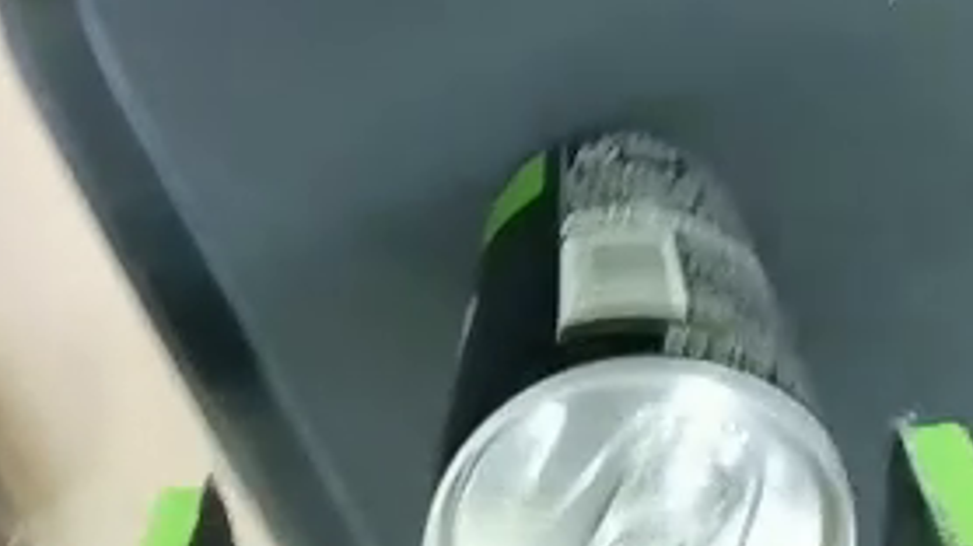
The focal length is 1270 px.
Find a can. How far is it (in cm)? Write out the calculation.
Position in the image: (645, 523)
Edge pixels: (457, 401), (846, 474)
Span in pixels = √((846 − 457)² + (474 − 401)²) = 396 px
True span ≈ 4.8 cm
Depth = focal length × true span / span in pixels = 1270 × 4.8 / 396 = 15.4 cm
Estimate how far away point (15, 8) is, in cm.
25.0
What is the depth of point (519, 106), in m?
0.249
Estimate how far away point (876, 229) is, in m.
0.247
